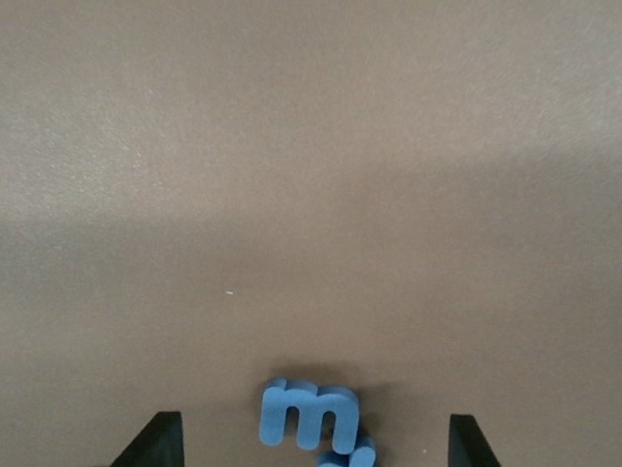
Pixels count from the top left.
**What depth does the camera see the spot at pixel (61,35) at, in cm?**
~17.6 cm

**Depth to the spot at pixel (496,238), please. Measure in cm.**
~17.2 cm

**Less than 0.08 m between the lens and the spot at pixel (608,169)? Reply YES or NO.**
NO

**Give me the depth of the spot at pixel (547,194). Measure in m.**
~0.169 m

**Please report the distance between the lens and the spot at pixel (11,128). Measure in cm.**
~18.1 cm

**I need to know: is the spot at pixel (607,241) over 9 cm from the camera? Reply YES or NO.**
YES

